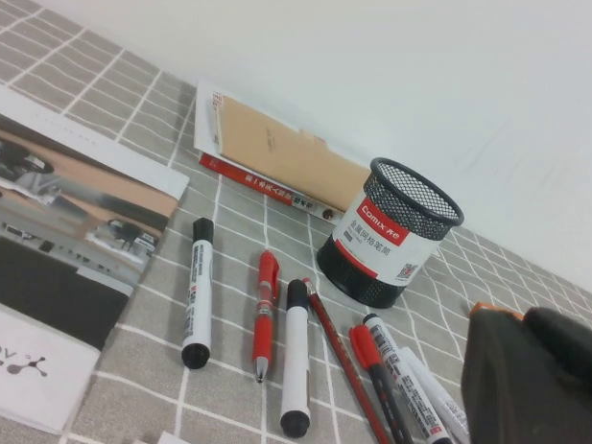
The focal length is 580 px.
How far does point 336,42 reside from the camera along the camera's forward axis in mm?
711

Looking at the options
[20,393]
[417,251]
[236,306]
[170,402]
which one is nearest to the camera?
[20,393]

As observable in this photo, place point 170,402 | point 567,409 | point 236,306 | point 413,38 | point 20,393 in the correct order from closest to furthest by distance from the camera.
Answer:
point 567,409 < point 20,393 < point 170,402 < point 236,306 < point 413,38

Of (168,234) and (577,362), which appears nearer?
(577,362)

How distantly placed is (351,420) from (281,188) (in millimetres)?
261

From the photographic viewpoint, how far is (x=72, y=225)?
14.29 inches

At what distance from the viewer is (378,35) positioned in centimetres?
70.6

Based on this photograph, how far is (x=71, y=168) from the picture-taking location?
0.42 metres

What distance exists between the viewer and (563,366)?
0.09 m

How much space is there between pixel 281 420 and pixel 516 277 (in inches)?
20.96

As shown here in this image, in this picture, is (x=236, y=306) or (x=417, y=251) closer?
(x=236, y=306)

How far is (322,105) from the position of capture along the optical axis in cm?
75.2

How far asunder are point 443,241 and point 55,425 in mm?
567

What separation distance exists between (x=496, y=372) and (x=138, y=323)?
267 mm

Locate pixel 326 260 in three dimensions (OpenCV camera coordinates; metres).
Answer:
(0.026, 0.033, 0.494)

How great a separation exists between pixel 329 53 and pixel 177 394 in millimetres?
523

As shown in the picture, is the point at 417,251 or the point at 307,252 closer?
the point at 417,251

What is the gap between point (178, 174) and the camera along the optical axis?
497mm

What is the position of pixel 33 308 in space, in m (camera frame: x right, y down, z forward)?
(-0.131, 0.043, 0.291)

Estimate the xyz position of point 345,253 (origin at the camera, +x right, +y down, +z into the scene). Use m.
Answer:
(0.041, 0.026, 0.479)

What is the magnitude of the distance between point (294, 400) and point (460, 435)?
0.449 feet

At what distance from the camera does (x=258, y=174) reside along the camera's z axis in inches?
21.46

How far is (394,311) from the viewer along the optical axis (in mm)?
503
